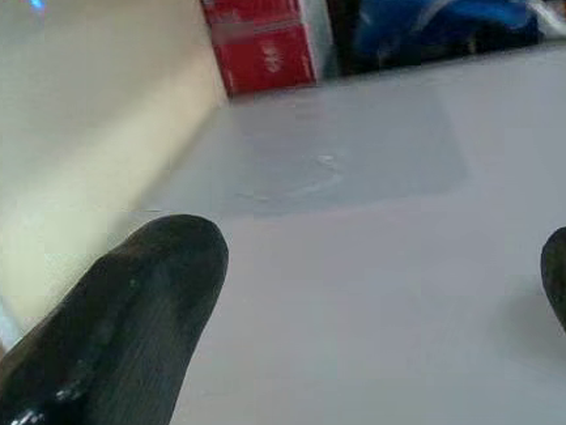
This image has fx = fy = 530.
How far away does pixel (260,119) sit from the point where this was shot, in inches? 29.5in.
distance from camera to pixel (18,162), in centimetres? 38.8cm.
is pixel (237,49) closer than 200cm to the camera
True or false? True.
